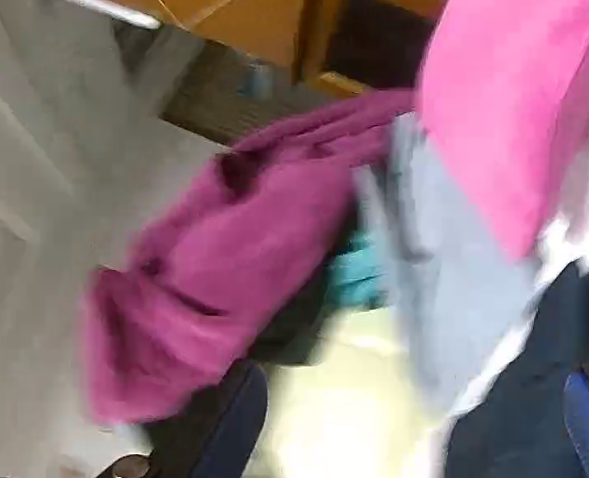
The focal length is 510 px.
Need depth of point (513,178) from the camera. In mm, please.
Approximately 389 mm.
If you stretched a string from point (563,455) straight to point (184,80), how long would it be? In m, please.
It's about 4.741 m.
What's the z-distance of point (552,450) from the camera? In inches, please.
10.5 in, roughly.
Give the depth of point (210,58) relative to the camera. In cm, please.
Approximately 461.6 cm.
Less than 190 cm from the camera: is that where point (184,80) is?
No
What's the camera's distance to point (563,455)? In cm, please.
25.5 cm.
